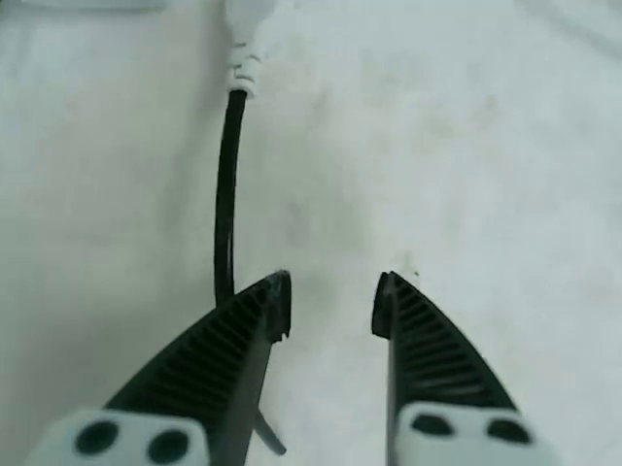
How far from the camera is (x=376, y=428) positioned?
145mm

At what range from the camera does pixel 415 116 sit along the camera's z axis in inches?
5.48

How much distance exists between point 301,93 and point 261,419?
10.7cm

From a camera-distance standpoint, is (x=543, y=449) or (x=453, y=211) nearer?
(x=543, y=449)

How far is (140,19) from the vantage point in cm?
14.0

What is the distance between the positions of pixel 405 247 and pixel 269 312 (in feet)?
0.163

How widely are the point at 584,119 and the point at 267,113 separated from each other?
10.0cm

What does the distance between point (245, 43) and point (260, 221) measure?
0.057m

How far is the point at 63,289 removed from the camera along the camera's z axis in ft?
0.477

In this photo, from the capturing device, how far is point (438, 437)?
7.3 centimetres

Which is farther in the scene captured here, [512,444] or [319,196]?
[319,196]

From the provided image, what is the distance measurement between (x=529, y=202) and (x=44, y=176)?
157mm

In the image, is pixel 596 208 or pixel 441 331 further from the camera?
pixel 596 208

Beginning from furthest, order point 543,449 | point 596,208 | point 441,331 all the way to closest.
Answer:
point 596,208 → point 441,331 → point 543,449

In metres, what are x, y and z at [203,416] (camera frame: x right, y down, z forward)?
(-0.022, 0.034, 0.081)

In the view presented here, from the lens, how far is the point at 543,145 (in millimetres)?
138

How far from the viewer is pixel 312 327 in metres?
0.144

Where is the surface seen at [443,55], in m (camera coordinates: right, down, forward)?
(0.039, -0.056, 0.138)

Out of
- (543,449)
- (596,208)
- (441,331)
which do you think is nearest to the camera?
(543,449)

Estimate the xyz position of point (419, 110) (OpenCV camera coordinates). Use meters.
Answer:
(0.031, -0.039, 0.139)

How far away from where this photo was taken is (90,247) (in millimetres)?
144

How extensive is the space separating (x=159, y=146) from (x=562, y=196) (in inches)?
5.09

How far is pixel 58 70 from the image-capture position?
14.2cm
